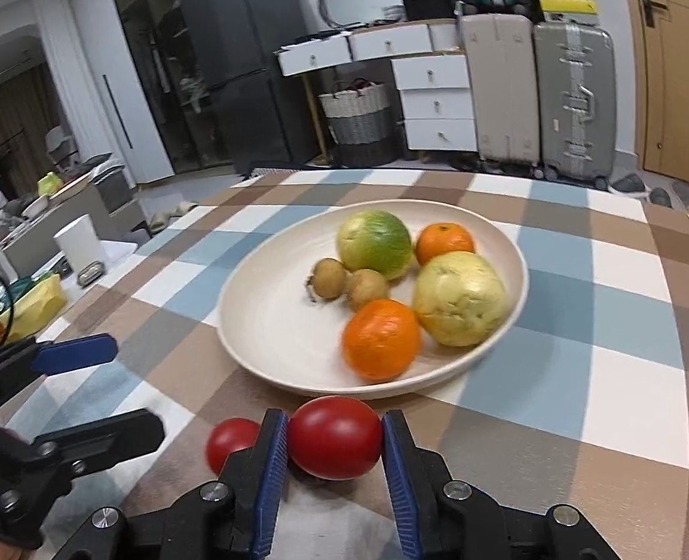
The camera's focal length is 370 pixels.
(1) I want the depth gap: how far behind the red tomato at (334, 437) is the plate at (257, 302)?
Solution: 15.3 cm
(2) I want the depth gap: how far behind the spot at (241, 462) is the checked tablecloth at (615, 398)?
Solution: 5.4 cm
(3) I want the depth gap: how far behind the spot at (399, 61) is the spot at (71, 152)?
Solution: 149.2 cm
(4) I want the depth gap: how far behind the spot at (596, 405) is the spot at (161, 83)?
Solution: 214.9 cm
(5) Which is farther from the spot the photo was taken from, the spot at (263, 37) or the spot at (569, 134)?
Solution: the spot at (263, 37)
